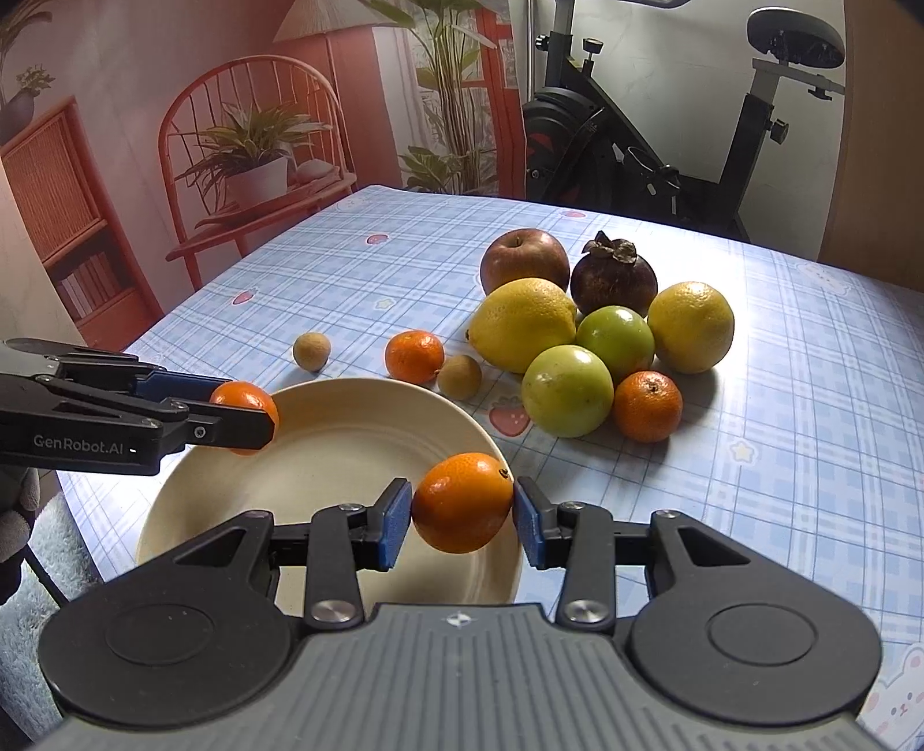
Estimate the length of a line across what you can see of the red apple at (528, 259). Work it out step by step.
True span ≈ 5.8 cm
Opposite edges: (481, 262), (567, 258)
Span in pixels = √((567 - 481)² + (262 - 258)²) = 86 px
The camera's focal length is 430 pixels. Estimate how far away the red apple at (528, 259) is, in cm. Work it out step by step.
Depth = focal length × true span / span in pixels = 430 × 5.8 / 86 = 29.0 cm
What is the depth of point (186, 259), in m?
0.769
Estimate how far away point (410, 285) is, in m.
0.371
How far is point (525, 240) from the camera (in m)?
0.280
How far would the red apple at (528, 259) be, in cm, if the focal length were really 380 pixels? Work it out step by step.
Depth = focal length × true span / span in pixels = 380 × 5.8 / 86 = 25.6 cm
